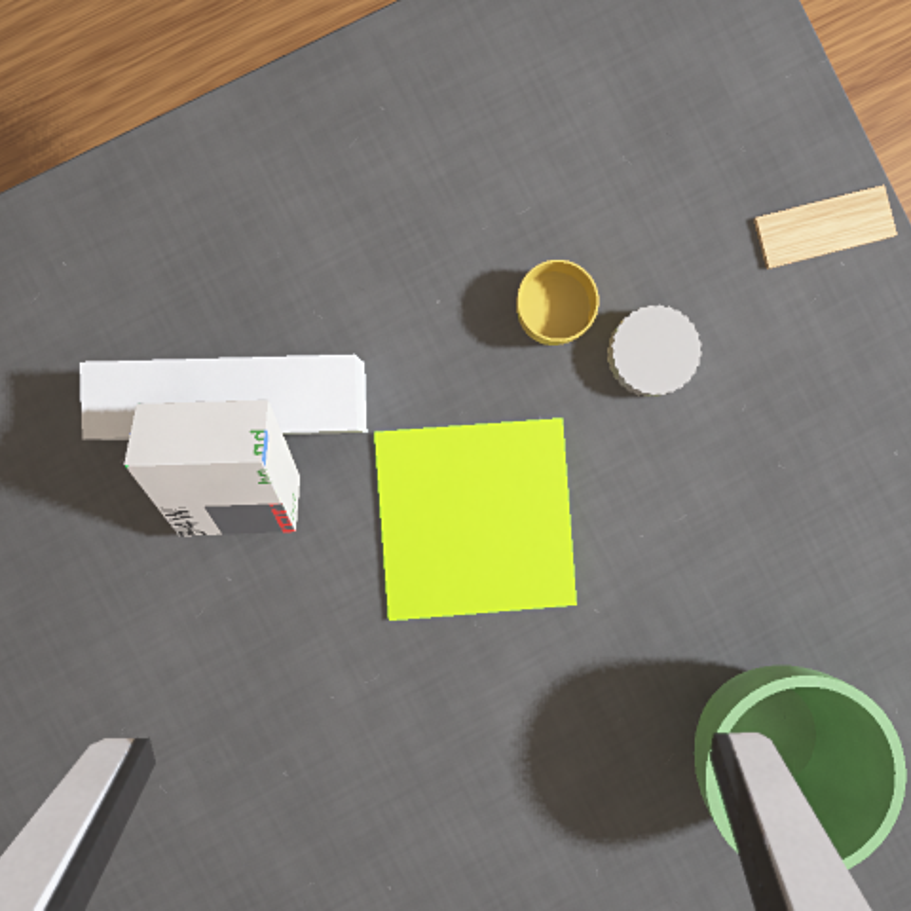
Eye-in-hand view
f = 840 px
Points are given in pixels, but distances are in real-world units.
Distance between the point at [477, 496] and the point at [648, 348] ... 0.113 metres
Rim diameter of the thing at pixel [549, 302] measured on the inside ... 0.038 metres
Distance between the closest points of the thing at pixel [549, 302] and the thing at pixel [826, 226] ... 0.094 metres
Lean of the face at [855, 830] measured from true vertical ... 4 degrees
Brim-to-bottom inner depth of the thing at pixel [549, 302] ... 0.019 metres
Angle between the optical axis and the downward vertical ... 1 degree
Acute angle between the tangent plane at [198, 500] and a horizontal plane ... 60 degrees
